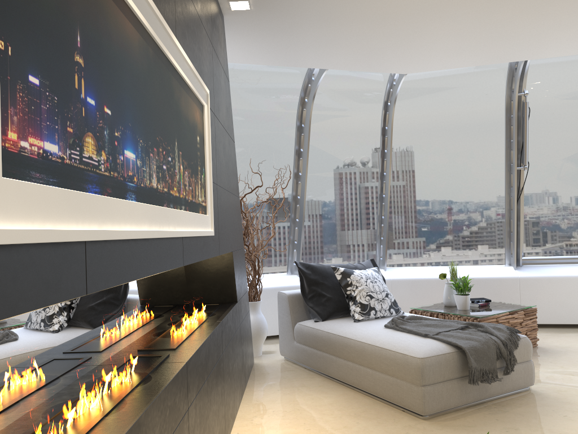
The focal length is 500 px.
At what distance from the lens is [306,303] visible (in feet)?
15.8

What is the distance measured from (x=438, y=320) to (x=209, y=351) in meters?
2.28

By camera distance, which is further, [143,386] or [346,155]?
[346,155]

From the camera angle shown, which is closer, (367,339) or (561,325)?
(367,339)

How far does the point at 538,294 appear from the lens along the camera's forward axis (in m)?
6.09

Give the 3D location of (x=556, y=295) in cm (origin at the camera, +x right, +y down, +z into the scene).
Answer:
(322, 95, 604)

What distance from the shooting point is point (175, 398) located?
189cm

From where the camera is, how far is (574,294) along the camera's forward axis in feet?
19.7

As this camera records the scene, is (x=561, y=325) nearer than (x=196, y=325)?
No

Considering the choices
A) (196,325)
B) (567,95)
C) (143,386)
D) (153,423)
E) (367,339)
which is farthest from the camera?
(567,95)

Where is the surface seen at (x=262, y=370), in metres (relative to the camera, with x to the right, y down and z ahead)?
(-0.25, 1.44, 4.70)

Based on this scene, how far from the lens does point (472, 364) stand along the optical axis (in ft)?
11.2

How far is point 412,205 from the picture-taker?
6740mm

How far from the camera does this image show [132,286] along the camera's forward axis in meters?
2.57

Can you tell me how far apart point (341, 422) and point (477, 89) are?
4.48 m

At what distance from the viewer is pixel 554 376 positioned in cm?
418

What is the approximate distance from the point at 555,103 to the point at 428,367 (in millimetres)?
4244

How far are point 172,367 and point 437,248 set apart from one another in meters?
5.41

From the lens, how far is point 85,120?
1.15m

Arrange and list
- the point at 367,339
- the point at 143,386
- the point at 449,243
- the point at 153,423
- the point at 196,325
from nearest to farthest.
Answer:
1. the point at 153,423
2. the point at 143,386
3. the point at 196,325
4. the point at 367,339
5. the point at 449,243

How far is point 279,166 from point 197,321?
343 centimetres

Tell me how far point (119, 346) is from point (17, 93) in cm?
172

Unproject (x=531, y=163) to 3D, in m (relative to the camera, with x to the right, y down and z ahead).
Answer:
(3.04, -0.67, 6.27)
